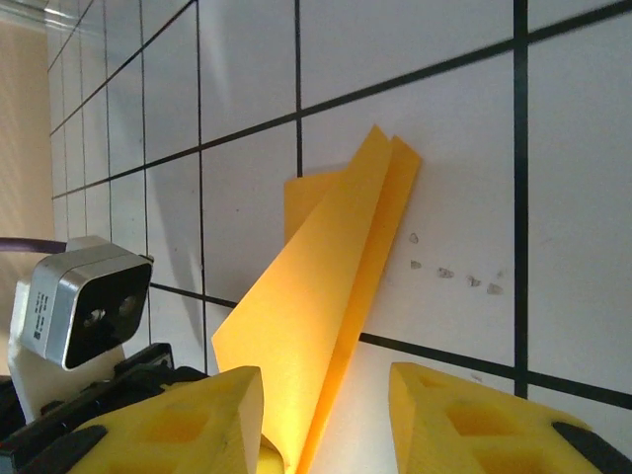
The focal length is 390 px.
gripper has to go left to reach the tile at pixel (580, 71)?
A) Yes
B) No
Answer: B)
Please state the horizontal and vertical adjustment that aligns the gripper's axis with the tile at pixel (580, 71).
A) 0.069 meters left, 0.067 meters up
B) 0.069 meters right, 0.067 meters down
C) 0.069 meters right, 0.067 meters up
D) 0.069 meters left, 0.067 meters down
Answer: C)
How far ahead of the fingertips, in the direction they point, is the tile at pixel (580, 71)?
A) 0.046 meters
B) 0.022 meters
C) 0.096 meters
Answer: A)
